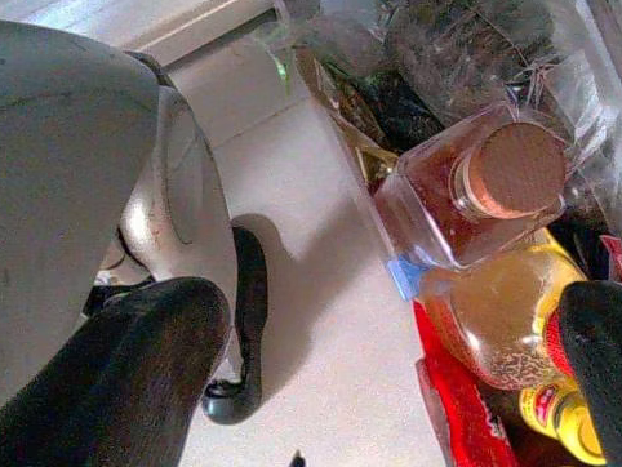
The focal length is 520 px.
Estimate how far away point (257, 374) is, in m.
0.586
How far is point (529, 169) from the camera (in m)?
0.193
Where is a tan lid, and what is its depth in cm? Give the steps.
Position in the image: (514, 173)
Opposite edges: (465, 170), (564, 170)
Size in the image = 564 - 465 = 99 px
Real size ≈ 3.7 cm
Distance = focal length * real size / size in the image = 520 * 3.7 / 99 = 19.4 cm
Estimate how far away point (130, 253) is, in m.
0.242
